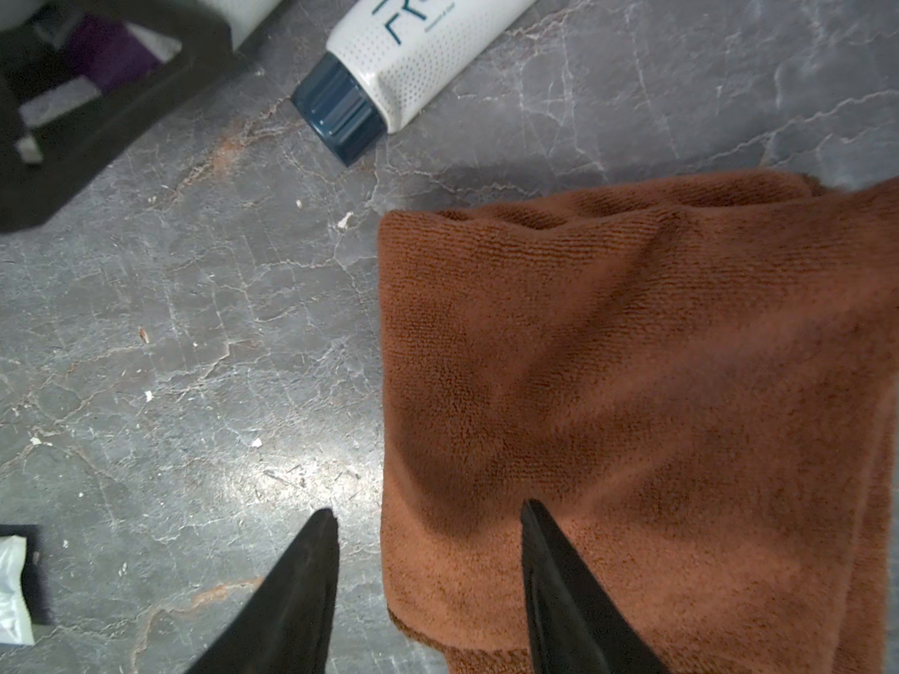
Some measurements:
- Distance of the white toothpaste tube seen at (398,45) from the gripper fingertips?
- approximately 13.0 cm
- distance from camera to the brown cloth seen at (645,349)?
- approximately 11.4 cm
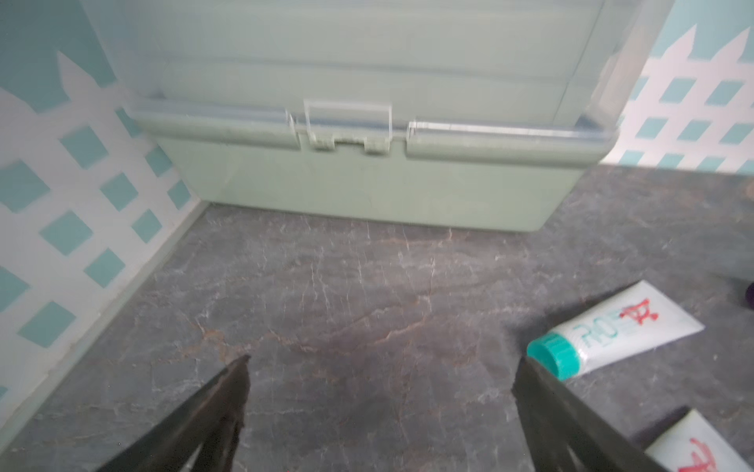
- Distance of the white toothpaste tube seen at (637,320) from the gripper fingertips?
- approximately 21.8 cm
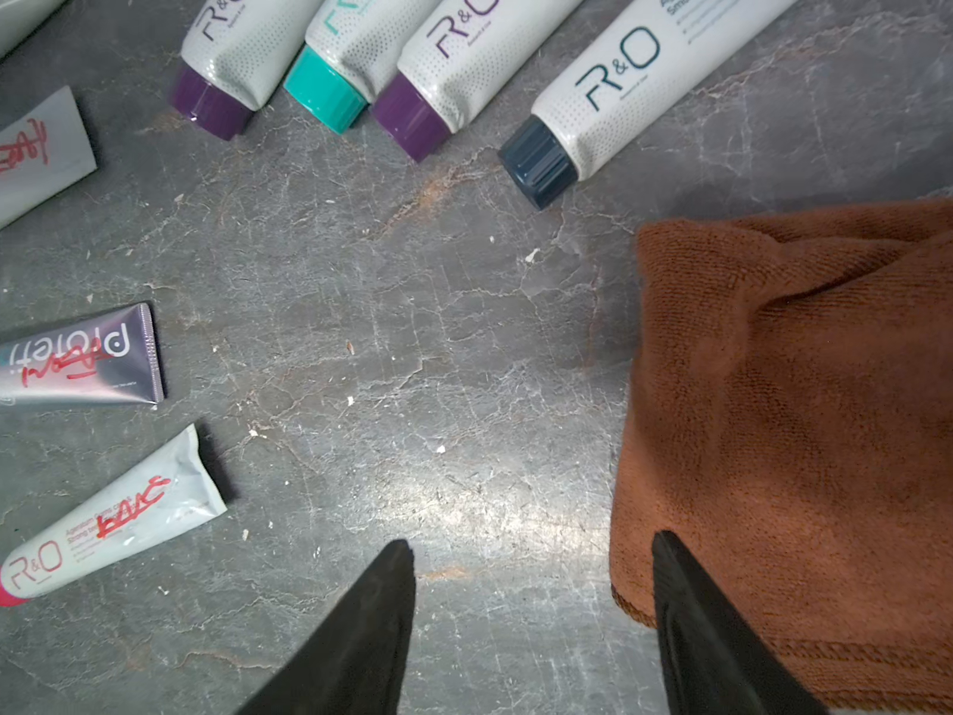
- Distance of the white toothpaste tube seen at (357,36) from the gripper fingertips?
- approximately 19.6 cm
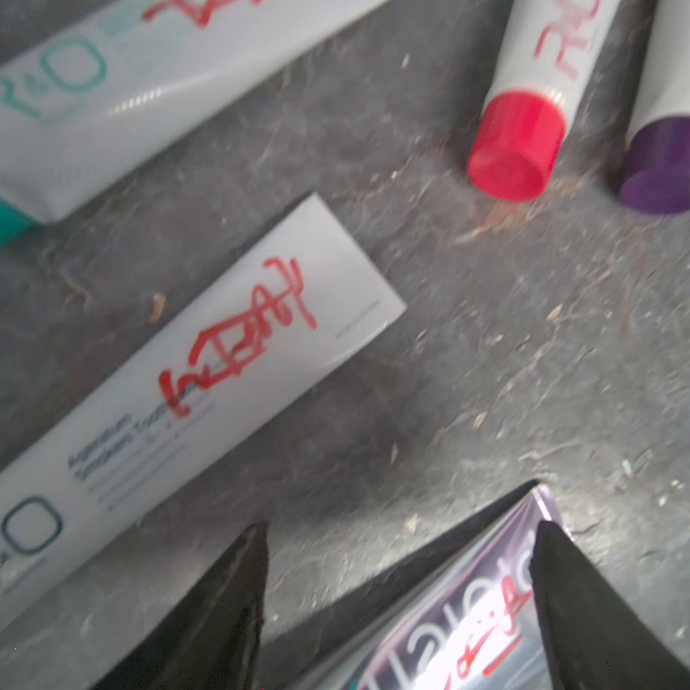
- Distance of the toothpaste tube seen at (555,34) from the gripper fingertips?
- approximately 15.0 cm
